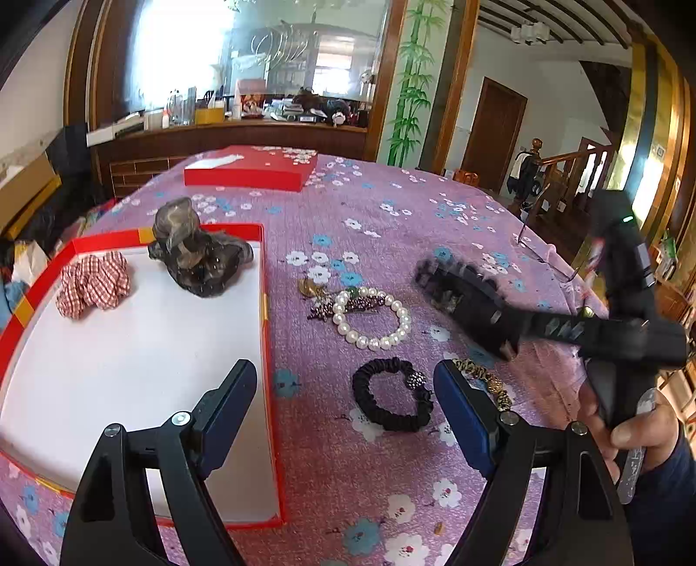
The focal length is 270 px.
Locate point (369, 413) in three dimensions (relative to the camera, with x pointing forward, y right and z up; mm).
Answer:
(157, 15, -77)

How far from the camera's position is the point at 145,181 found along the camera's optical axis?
77.0cm

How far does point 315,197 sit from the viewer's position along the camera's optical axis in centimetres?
42.9

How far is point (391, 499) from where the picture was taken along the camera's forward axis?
0.12 meters

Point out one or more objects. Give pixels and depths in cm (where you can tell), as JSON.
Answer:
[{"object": "brown gauze scrunchie", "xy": [196, 253], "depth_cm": 17.9}, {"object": "black scrunchie", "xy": [387, 399], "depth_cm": 16.9}, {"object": "pearl bracelet", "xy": [374, 320]}, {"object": "red-checked scrunchie", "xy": [94, 283]}, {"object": "closed red box", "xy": [248, 172], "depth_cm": 41.5}, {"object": "leopard-print hair tie", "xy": [483, 379]}]

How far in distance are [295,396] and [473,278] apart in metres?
0.16

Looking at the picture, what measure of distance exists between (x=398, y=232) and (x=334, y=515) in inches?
13.30

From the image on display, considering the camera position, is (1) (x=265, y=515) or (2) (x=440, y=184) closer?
(1) (x=265, y=515)

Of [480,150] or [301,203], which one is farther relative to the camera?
[480,150]

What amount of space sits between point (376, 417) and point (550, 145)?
5.32 m

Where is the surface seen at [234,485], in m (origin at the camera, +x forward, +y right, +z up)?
(0.105, -0.059, -0.102)

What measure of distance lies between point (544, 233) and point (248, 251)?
9.964 ft

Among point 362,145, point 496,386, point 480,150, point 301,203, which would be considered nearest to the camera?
point 496,386

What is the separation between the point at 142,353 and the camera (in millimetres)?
147

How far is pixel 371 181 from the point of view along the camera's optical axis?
1.838 feet

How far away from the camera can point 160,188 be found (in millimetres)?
392

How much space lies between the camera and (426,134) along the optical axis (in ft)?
2.96

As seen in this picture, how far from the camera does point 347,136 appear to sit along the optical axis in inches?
30.28
